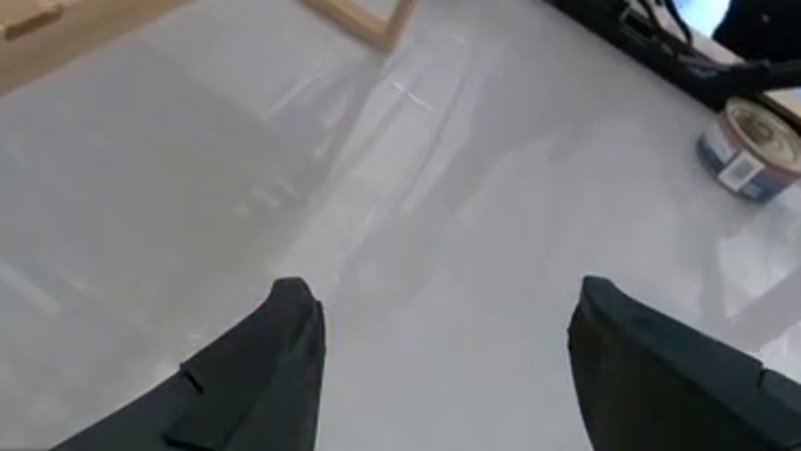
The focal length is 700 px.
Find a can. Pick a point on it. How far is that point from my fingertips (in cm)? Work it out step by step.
Where the fingertips would meet: at (444, 316), depth: about 11.0 cm
Can: at (752, 149), depth: about 54.8 cm
Forward = object depth - fingertip depth = 54.8 - 11.0 = 43.8 cm
Right of the fingertips: about 28.5 cm
Down from the fingertips: about -5.6 cm
Total distance = sqrt(forward^2 + right^2 + down^2) = sqrt(43.8^2 + 28.5^2 + (-5.6)^2) = 52.6 cm
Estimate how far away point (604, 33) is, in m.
0.67
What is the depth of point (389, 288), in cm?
36.0
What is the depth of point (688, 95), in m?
0.67
